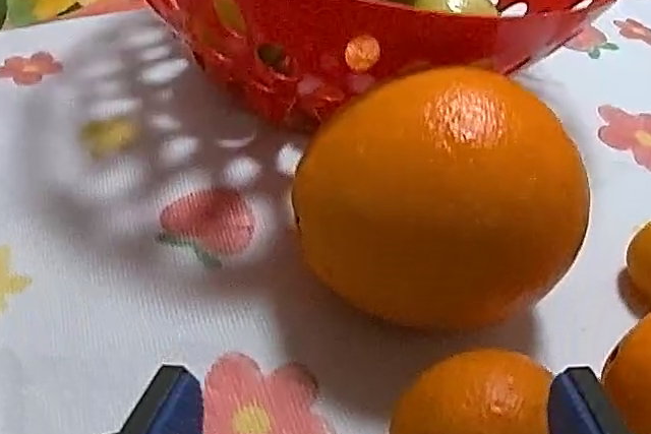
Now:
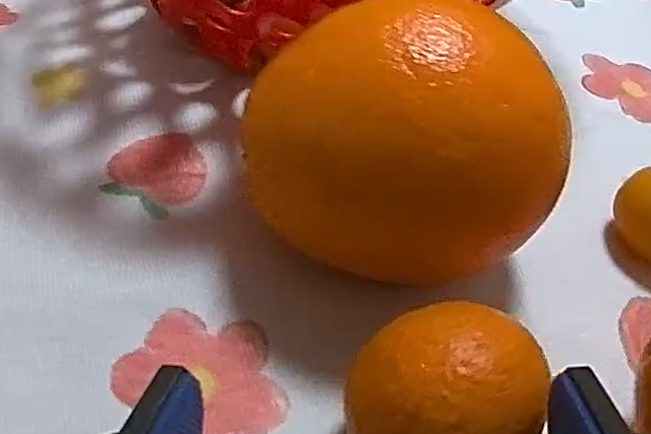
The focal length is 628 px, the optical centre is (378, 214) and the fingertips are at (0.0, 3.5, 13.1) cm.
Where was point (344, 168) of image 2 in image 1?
[389, 230]
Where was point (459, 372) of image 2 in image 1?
[493, 411]
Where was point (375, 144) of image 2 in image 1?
[420, 214]
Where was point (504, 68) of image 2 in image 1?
[531, 143]
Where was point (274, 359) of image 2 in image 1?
[323, 398]
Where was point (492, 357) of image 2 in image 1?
[522, 397]
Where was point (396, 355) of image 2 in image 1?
[437, 396]
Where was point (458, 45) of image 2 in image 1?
[491, 123]
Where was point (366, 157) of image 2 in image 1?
[412, 224]
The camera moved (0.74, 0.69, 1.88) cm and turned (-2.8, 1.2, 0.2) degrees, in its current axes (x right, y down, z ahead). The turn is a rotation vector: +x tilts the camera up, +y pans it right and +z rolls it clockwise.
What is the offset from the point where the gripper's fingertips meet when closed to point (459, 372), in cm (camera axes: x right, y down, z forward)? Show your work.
In image 1: (493, 411)
Lens distortion: too large to triangulate
Depth ≈ 11.9 cm
Right of the camera = (x − centre x) × depth / focal length = (459 − 378) × 11.9 / 628 = 1.5 cm
Down from the camera = (y − centre y) × depth / focal length = (372 − 214) × 11.9 / 628 = 3.0 cm
Offset = (right, down, depth) − fingertips = (1.5, 3.0, 11.9) − (0.0, 3.5, 13.1) = (1.5, -0.5, -1.2) cm
Between the fingers? yes
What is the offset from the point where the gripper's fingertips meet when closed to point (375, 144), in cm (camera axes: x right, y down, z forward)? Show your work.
In image 1: (420, 214)
Lens distortion: small
Without the rotation = (420, 214) rotated by (2.8, -1.2, -0.2) degrees = (407, 183)
Shift in y = 183 − 144 = 39 px
Pixels from centre = 183 − 214 = -31 px
Depth = (focal length × move down − pixels from centre × move ahead) / shift = (628 × 0.69 − (-31) × 1.88) / 39 = (433.32 − (-58.28)) / 39 = 491.6 / 39 = 12.6 cm
Right of the camera = (x − centre x) × depth / focal length = (375 − 378) × 12.6 / 628 = -0.1 cm
Down from the camera = (y − centre y) × depth / focal length = (144 − 214) × 12.6 / 628 = -1.4 cm
Offset = (right, down, depth) − fingertips = (-0.1, -1.4, 12.6) − (0.0, 3.5, 13.1) = (-0.1, -4.9, -0.5) cm
Between the fingers? no
